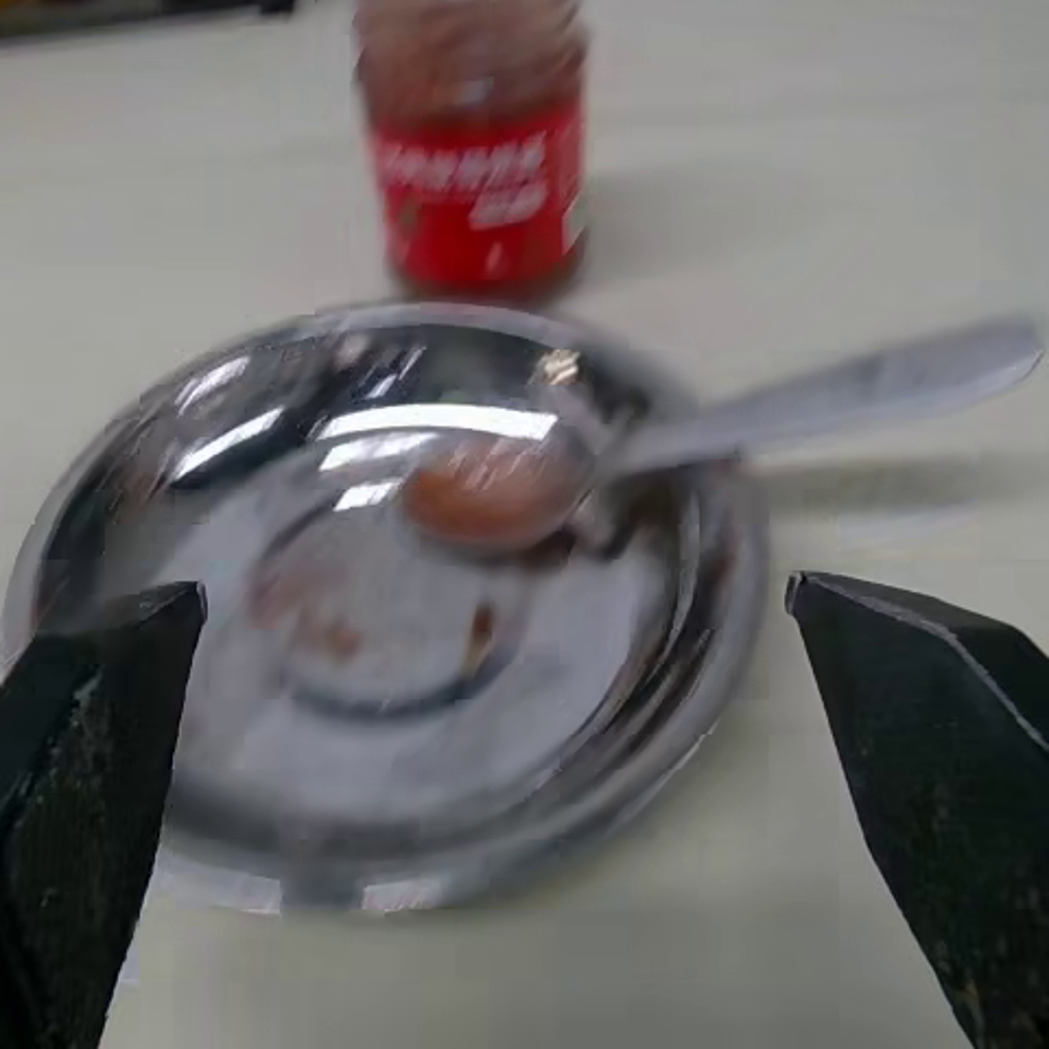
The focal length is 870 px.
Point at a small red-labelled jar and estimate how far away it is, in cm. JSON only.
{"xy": [470, 81], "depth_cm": 19.9}
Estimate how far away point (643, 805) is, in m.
0.133
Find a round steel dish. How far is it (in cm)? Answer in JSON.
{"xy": [416, 720], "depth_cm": 16.4}
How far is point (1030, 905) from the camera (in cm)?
6.4
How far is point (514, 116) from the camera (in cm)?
20.6
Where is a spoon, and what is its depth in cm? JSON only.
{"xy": [499, 492], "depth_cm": 19.3}
